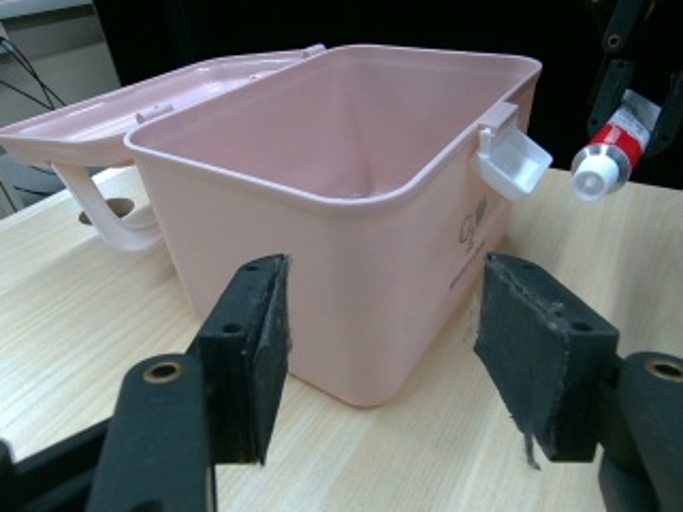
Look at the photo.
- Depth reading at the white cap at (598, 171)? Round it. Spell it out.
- Eighteen centimetres
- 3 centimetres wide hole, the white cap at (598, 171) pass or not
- Yes
